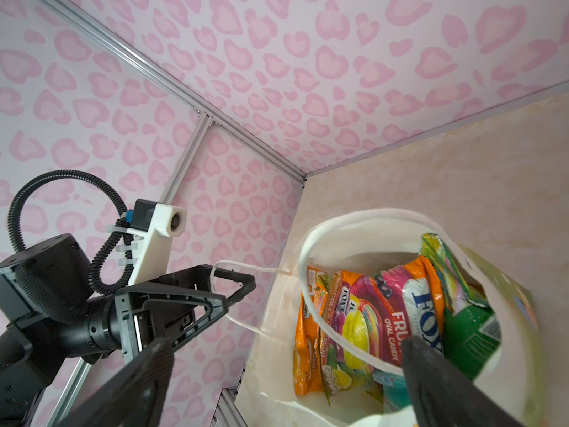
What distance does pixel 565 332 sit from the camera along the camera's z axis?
26.2 centimetres

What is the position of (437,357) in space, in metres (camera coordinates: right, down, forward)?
(0.050, 0.044, 0.077)

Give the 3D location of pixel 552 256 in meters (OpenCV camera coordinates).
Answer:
(0.333, 0.050, 0.294)

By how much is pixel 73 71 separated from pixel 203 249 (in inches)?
21.64

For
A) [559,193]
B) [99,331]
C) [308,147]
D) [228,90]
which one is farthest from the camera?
[308,147]

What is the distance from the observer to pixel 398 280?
0.807 ft

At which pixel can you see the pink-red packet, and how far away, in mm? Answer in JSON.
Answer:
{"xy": [392, 291], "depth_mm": 244}

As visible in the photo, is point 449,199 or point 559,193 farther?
point 449,199

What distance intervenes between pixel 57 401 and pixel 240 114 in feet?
2.729

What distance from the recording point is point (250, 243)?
841 millimetres

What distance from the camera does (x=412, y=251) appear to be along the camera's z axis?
25.6cm

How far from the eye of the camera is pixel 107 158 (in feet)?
2.105

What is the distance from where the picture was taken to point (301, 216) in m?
0.803

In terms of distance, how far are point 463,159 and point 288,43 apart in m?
0.404

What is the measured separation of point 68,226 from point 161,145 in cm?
30.4

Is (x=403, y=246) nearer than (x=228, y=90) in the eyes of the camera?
Yes

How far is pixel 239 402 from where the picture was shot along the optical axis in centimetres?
66.7

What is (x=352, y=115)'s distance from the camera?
60.0 cm

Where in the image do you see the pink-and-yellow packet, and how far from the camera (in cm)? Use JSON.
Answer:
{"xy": [351, 325], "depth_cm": 25.1}
